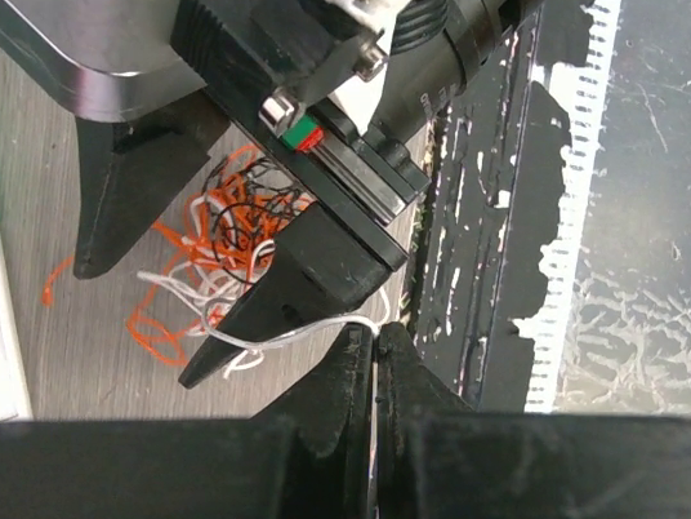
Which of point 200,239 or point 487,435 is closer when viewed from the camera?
point 487,435

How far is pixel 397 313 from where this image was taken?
0.403 metres

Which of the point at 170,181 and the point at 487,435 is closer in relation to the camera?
the point at 487,435

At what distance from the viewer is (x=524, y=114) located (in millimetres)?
404

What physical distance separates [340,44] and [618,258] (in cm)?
41.9

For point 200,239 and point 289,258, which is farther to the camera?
point 200,239

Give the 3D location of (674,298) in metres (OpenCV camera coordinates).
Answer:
(0.281, 0.034, 0.455)

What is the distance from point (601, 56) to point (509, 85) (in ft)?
0.266

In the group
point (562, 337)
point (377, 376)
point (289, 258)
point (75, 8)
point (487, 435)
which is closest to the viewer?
point (487, 435)

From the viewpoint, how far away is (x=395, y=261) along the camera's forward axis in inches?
4.61

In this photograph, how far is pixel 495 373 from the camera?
1.388 feet

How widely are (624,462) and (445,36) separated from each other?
0.432 ft

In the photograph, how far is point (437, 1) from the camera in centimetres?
13.3

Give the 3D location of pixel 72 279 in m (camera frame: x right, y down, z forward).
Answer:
(-0.165, 0.012, 0.349)

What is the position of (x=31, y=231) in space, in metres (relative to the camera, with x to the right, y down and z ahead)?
(-0.185, -0.016, 0.340)

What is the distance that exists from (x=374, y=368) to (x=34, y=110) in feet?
1.024

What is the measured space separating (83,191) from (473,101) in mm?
293

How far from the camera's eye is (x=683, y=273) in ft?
1.492

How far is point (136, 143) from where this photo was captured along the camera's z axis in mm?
162

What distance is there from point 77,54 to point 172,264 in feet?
0.987

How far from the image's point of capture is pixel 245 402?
1.257ft

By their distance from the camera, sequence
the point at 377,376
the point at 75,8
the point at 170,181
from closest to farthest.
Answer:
the point at 75,8 → the point at 377,376 → the point at 170,181

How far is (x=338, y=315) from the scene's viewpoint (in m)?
0.139
